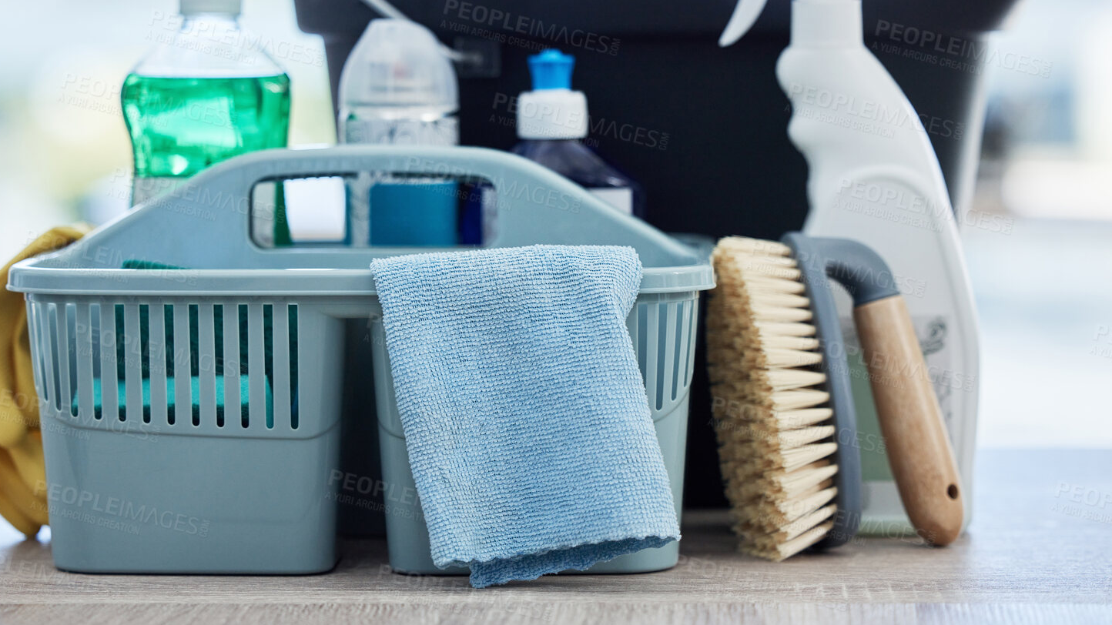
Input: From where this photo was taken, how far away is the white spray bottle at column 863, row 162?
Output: about 0.840 m
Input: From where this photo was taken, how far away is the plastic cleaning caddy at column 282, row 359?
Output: about 0.744 m
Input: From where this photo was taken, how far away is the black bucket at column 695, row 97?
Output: about 0.921 m
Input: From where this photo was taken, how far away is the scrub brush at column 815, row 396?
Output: about 0.789 m
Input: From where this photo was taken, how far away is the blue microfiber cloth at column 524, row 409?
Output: about 0.726 m
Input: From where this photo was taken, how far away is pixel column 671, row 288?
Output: about 0.760 m
